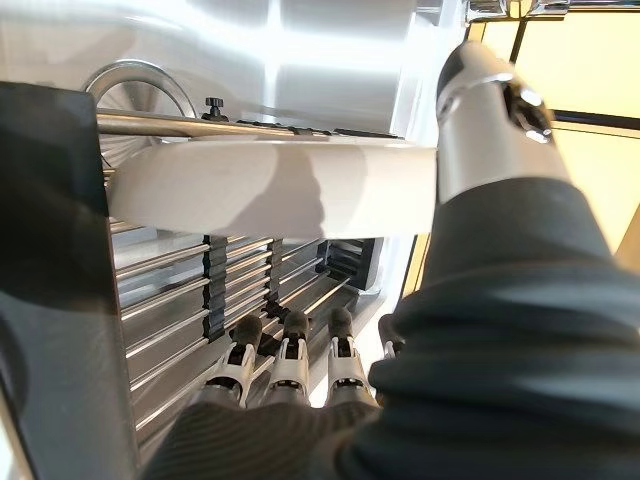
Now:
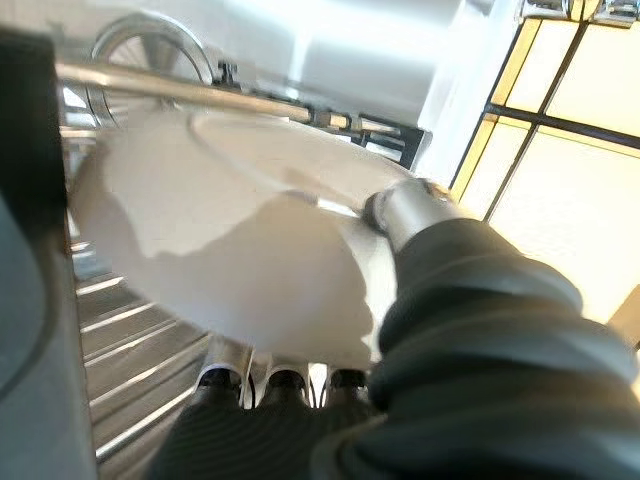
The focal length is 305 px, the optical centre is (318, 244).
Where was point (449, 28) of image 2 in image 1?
[404, 41]
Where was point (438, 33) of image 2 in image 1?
[395, 46]
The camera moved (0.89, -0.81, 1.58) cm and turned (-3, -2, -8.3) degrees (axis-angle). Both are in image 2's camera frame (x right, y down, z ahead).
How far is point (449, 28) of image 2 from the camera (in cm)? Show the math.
Match in image 1: (404, 41)
Lens distortion: small
Without the rotation = (404, 41) rotated by (3, 2, 8.3) degrees = (450, 31)
Parallax in y = 31 - 28 = 3 px, too small to triangulate
Depth ≈ 29.8 cm
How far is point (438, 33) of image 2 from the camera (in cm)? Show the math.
Match in image 1: (395, 46)
Lens distortion: small
Without the rotation = (395, 46) rotated by (3, 2, 8.3) degrees = (440, 35)
Parallax in x = 440 - 438 = 2 px, too small to triangulate
Depth ≈ 30.3 cm
